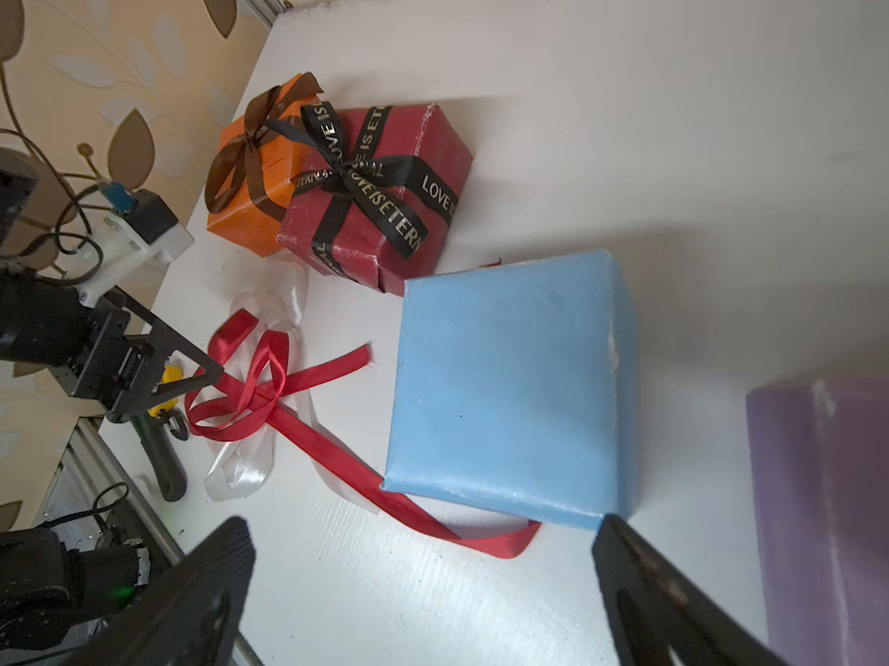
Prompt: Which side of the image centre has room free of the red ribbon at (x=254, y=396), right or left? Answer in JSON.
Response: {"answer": "right"}

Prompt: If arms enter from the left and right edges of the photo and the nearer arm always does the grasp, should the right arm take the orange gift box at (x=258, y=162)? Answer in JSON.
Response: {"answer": "no"}

